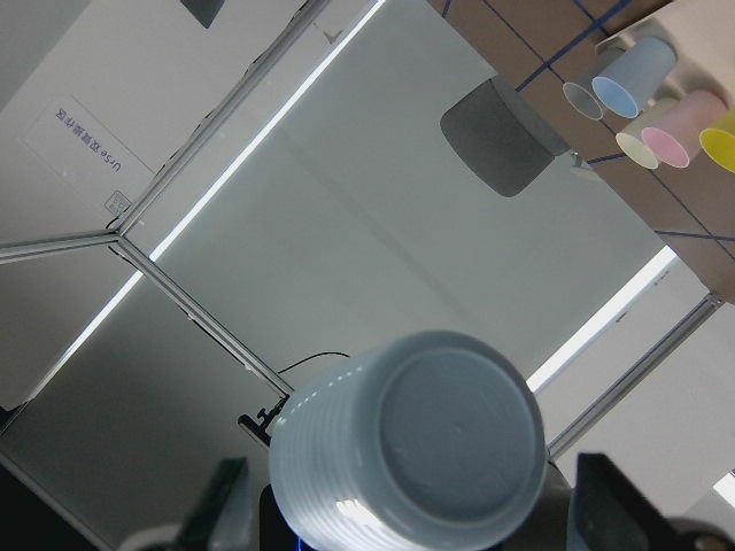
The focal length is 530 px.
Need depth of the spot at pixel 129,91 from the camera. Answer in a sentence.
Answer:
From the lens, the spot at pixel 129,91 is about 244.2 cm away.
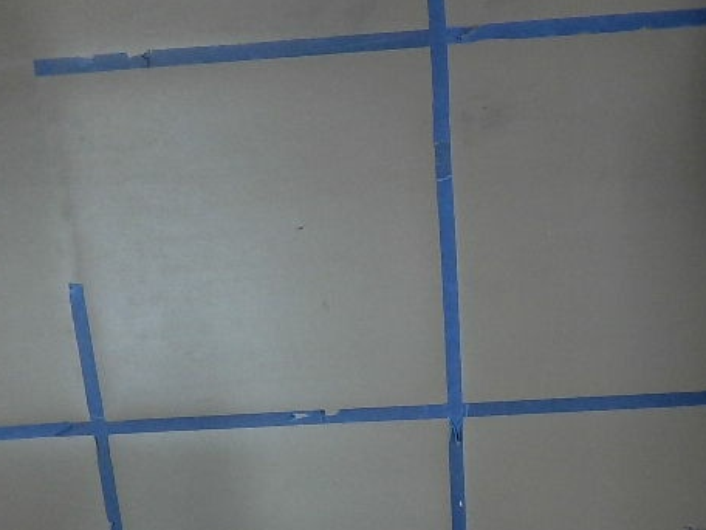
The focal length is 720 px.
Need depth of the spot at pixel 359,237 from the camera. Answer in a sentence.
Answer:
From the lens, the spot at pixel 359,237 is about 46.5 cm away.
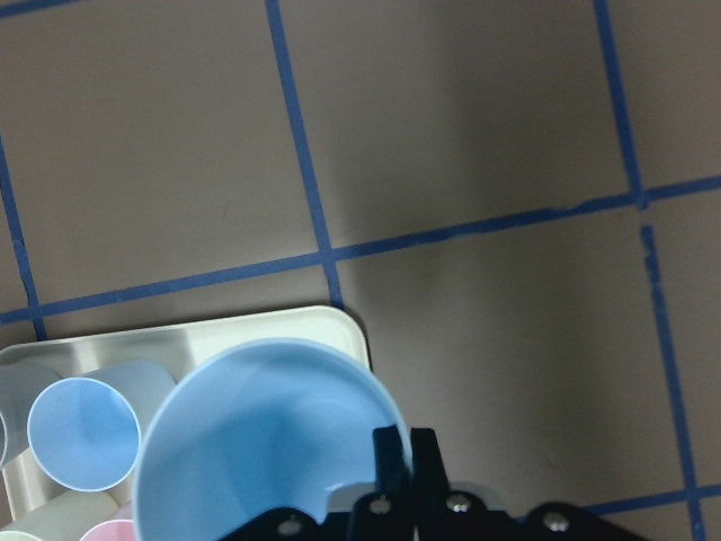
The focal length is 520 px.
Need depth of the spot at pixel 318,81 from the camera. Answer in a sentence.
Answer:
From the lens, the spot at pixel 318,81 is about 39.3 cm away.
